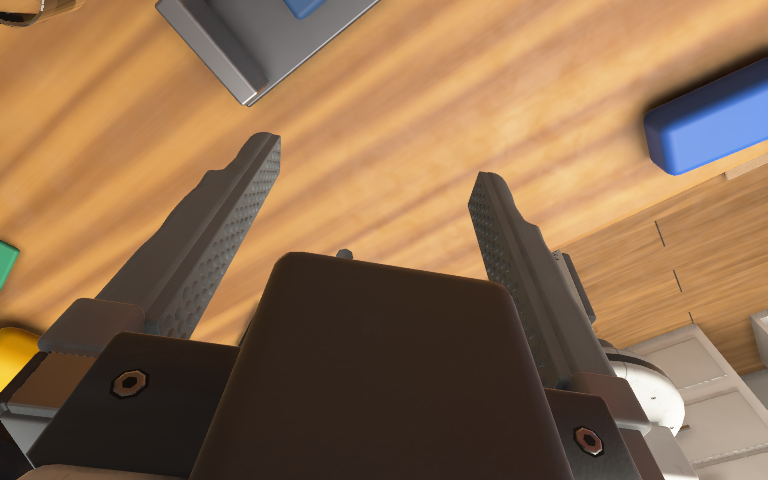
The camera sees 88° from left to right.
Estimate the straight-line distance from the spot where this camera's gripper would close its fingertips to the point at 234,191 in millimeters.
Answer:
65

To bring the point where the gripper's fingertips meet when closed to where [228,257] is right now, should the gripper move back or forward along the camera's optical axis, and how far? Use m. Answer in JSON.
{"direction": "back", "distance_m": 0.054}

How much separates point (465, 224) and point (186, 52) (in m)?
0.33

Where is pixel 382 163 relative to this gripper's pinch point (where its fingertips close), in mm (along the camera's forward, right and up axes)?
(254, 1, 52)

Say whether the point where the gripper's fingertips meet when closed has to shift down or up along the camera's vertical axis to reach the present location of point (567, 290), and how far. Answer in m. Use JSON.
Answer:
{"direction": "down", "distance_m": 0.042}

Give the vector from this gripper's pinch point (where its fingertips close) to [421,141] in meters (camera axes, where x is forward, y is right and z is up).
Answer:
(0.239, 0.040, 0.072)

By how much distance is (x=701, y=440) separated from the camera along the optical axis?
1.35 meters

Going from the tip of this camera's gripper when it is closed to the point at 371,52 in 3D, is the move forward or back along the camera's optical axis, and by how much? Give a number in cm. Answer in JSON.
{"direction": "forward", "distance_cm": 19.2}

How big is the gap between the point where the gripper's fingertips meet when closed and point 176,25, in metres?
0.24

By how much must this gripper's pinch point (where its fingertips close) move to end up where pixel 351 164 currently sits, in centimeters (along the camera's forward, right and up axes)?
(25.5, -3.2, 5.1)

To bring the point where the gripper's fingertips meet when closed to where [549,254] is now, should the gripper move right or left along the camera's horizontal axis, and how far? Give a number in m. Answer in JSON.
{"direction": "right", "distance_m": 0.052}

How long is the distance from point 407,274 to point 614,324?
1.89 m

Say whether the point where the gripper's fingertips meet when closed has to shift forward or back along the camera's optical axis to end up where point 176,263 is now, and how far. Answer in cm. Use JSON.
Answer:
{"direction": "back", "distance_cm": 7.7}

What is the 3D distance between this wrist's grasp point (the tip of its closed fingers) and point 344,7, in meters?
0.23

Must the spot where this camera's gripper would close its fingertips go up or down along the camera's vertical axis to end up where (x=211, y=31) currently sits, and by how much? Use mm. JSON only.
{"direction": "up", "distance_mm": 132}

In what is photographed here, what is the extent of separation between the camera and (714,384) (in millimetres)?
1444

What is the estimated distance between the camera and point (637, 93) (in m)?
0.37

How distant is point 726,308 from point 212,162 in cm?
195.5

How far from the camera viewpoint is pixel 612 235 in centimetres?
139.3

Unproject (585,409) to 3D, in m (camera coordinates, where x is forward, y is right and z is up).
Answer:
(0.065, 0.033, -0.028)
